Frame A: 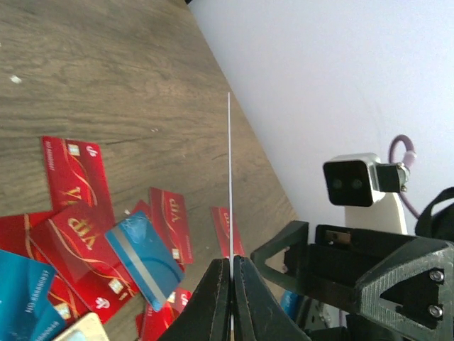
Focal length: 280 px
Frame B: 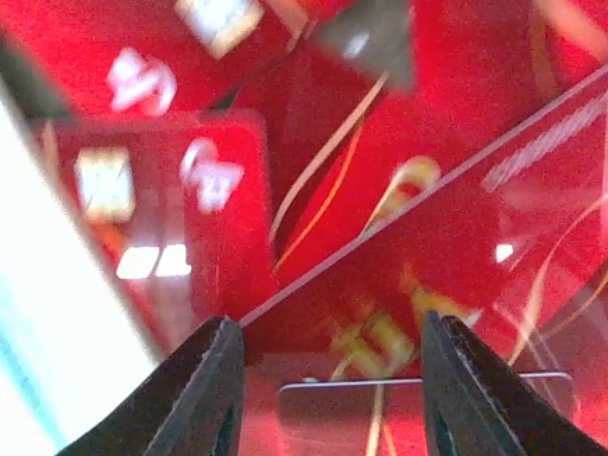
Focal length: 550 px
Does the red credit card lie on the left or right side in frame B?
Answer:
Left
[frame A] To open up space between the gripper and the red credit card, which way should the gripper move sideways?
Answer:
Right
